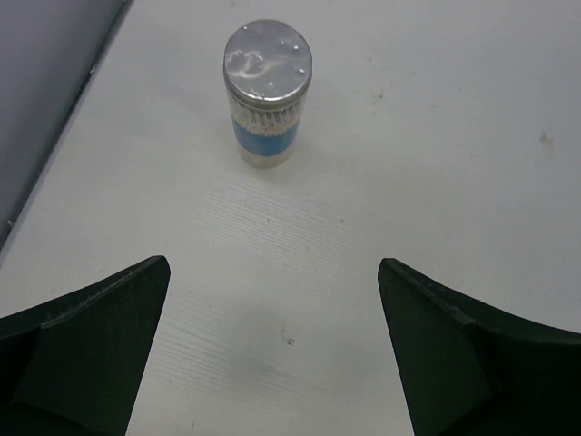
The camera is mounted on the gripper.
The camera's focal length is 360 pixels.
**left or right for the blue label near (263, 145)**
left

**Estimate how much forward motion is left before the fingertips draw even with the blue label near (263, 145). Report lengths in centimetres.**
15.7 centimetres

